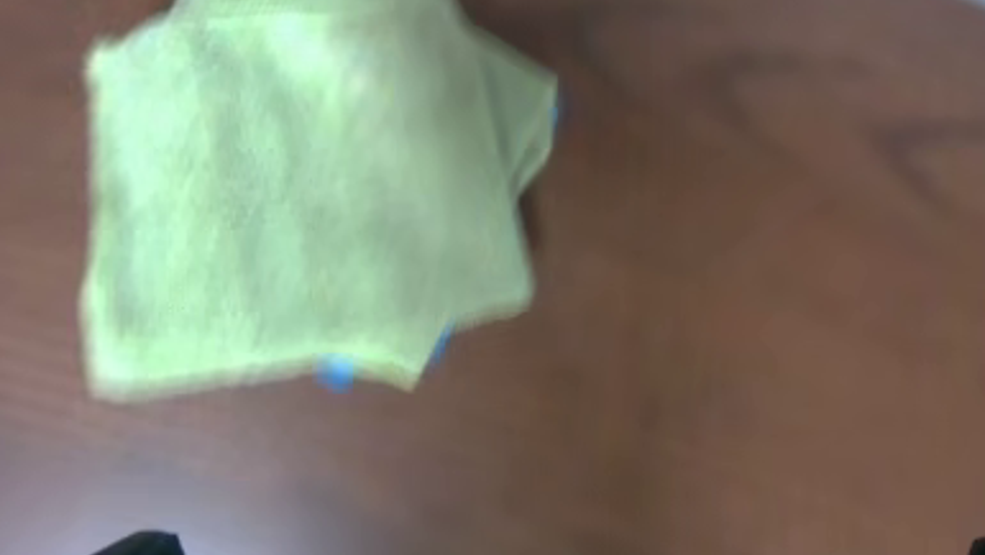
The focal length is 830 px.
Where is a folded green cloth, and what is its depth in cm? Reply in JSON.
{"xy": [308, 154], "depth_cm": 31.0}
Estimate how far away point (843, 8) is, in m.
0.465
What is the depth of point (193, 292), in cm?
29.7
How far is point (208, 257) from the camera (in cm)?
29.8
